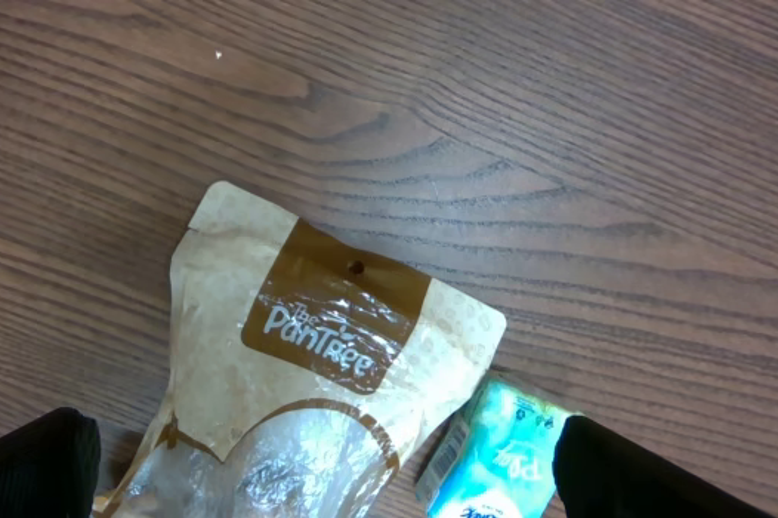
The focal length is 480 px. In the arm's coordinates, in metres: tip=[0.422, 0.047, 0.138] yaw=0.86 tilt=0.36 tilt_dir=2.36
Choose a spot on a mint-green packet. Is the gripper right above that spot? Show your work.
Mint-green packet: pixel (487, 480)
Spot straight below the gripper: (312, 316)
Error right in the image ≈ 0.082 m
Error up in the image ≈ -0.076 m
Image right, in the arm's axes = (cos(yaw), sin(yaw)) = (cos(0.86), sin(0.86)) = (0.652, 0.758)
Image up, in the arm's axes = (-sin(yaw), cos(yaw)) = (-0.758, 0.652)
Move = error right · image right + error up · image up = 0.082 · (0.652, 0.758) + (-0.076) · (-0.758, 0.652) = (0.111, 0.013) m
Target = tip + move = (0.422, 0.047) + (0.111, 0.013) = (0.533, 0.060) m
Length of the move = √(0.111² + 0.013²) = 0.112 m
Lined up (within 0.02 m)? 0.112 ≥ 0.02, so no
